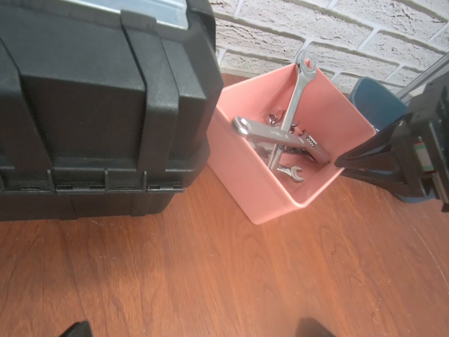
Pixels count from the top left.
the pink storage box located at (267, 195) lateral offset from jaws = Right: 8.2 centimetres
remaining stroke from the fingertips to the pink storage box located at (267, 195) = 16.8 centimetres
